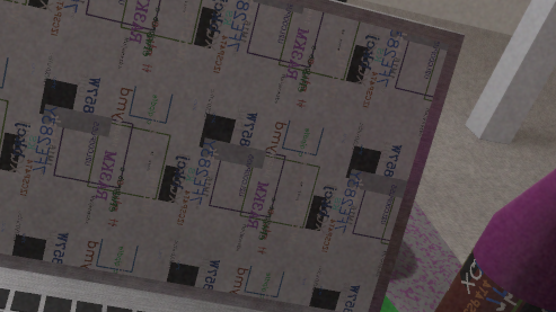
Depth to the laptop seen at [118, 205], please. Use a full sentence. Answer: The z-distance from the camera to the laptop seen at [118, 205] is 0.402 meters.
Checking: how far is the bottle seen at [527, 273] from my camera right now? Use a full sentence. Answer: The bottle seen at [527, 273] is at a depth of 0.359 meters.
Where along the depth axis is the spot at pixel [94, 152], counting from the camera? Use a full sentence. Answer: From where the picture was taken, the spot at pixel [94, 152] is about 0.391 meters away.
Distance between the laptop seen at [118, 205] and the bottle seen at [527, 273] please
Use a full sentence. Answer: The bottle seen at [527, 273] lies at a distance from the laptop seen at [118, 205] of about 0.236 meters.
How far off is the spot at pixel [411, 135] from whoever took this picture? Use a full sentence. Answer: In camera coordinates, the spot at pixel [411, 135] has a depth of 0.443 meters.
